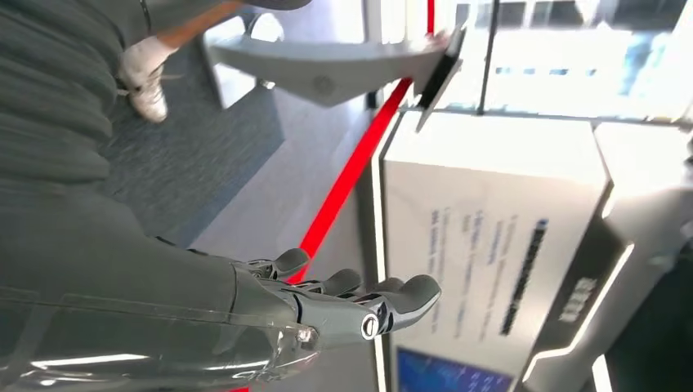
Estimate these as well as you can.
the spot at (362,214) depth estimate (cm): 334
